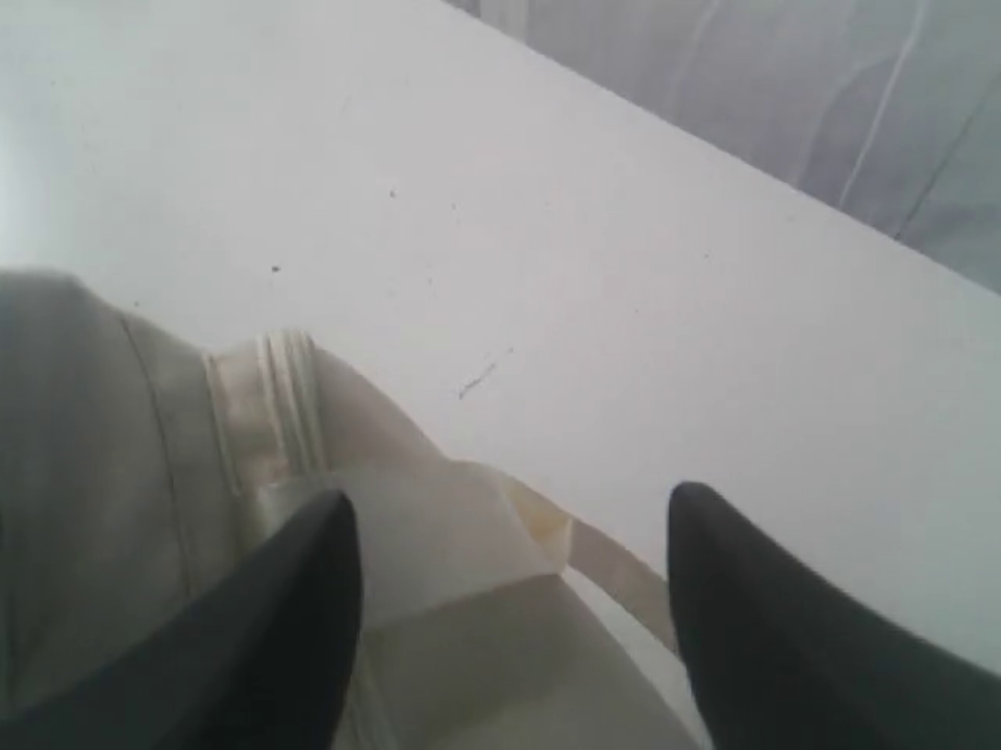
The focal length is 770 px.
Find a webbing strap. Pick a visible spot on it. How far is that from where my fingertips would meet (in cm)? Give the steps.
Where the fingertips would meet: at (509, 558), depth ≈ 12.0 cm
Webbing strap: at (626, 571), depth ≈ 33.3 cm
Forward = object depth - fingertip depth = 33.3 - 12.0 = 21.3 cm
Right of the fingertips ≈ 5.3 cm
Down from the fingertips ≈ 6.5 cm
Total distance = √(forward² + right² + down²) = √(21.3² + 5.3² + 6.5²) = 22.9 cm
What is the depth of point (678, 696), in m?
0.298
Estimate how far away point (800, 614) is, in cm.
8.0
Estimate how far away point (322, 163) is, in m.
0.504
